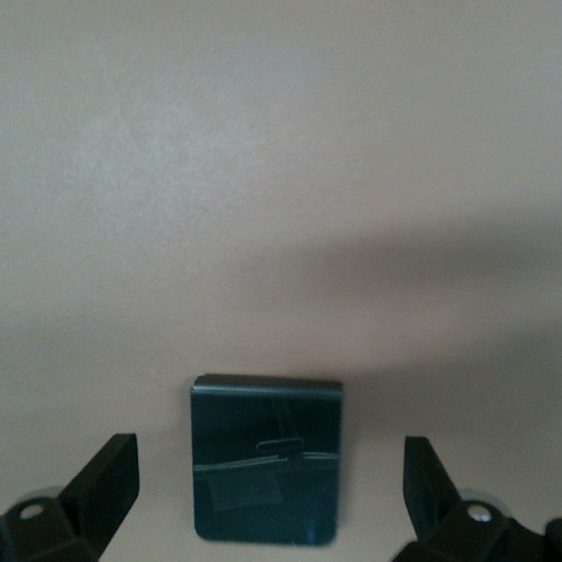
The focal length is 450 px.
From the lens, the phone at [267, 457] is about 0.22 m away.
Lining up the fingers on the phone at [267, 457] means moving them 0.01 m to the left and 0.03 m down.
